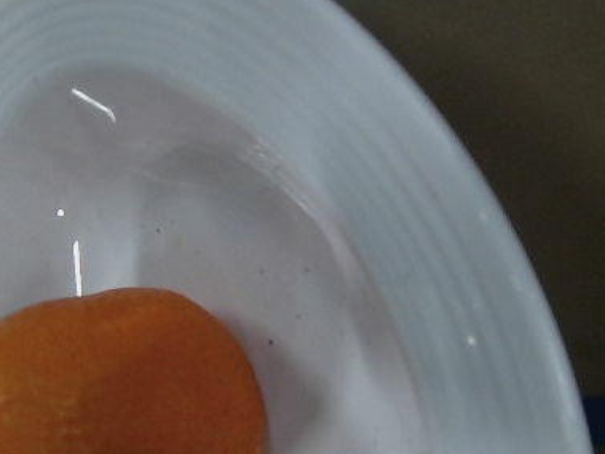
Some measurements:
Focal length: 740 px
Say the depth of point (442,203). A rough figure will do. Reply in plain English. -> Point (442,203) is at a depth of 4 inches.
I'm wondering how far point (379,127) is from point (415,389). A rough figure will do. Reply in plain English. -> Point (415,389) and point (379,127) are 2 inches apart.
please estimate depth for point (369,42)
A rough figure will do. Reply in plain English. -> Along the camera's viewing axis, point (369,42) is 4 inches out.
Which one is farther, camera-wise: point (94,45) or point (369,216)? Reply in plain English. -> When point (94,45) and point (369,216) are compared by camera distance, the farther is point (94,45).
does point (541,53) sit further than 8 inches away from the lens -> No.
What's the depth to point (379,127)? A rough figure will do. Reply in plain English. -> The range from the camera to point (379,127) is 5 inches.
